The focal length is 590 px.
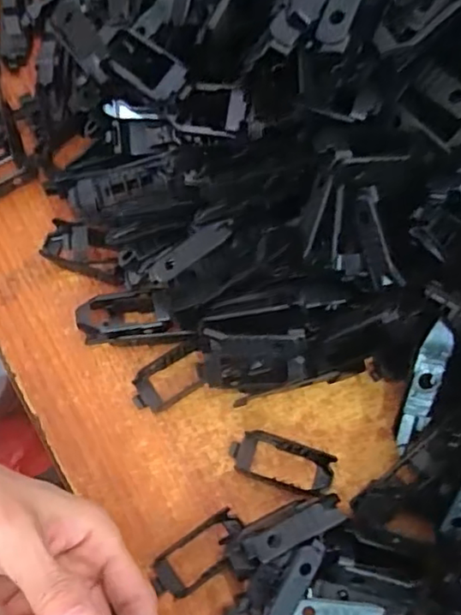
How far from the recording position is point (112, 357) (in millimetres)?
304

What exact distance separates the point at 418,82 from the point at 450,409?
146 mm

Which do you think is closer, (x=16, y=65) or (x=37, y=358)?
(x=37, y=358)

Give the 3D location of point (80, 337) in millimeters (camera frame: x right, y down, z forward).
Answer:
(-78, 18, 307)

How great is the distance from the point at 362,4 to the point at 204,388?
17.5 cm

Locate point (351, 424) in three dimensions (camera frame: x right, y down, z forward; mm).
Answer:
(61, 62, 300)

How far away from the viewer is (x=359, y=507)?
0.26 meters

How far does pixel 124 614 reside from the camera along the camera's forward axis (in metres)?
0.22

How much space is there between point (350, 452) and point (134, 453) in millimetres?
108

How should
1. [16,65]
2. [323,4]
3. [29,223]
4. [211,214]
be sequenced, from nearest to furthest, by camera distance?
1. [323,4]
2. [211,214]
3. [29,223]
4. [16,65]

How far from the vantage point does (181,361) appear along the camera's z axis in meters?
0.30

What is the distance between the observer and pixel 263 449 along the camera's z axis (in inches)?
11.41

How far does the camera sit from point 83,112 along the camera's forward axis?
33.8 centimetres

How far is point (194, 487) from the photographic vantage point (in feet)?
0.92

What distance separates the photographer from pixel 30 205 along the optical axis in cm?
33.5

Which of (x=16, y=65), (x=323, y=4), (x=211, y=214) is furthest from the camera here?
(x=16, y=65)

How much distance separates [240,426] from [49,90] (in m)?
0.21

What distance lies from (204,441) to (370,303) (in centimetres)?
10.2

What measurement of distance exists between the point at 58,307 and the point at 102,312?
0.92 inches

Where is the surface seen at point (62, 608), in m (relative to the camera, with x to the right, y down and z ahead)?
(-0.060, 0.107, 0.191)

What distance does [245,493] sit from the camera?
28.0 centimetres

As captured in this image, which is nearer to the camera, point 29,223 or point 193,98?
point 193,98

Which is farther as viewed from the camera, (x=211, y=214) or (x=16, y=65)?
(x=16, y=65)
